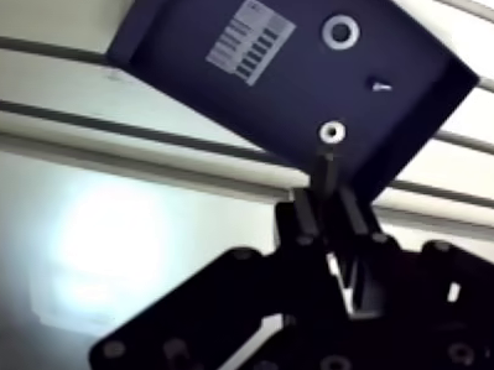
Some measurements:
> Which horizontal direction in the frame leads the small screw to the barcode label?
Left.
> Would the barcode label be narrow enough to fit between fingers spread 3.1 in apart? (Y/N)
Y.
> which way does the barcode label need to move to get to the dark bolt? left or right?
Right.
> relative to the camera, is the dark bolt farther or closer than the barcode label?
Closer.
> On the screen, which way vertically is the dark bolt from the barcode label? Up or down?
Down.
> In this photo, would you say the dark bolt is down or up from the small screw?
Down.
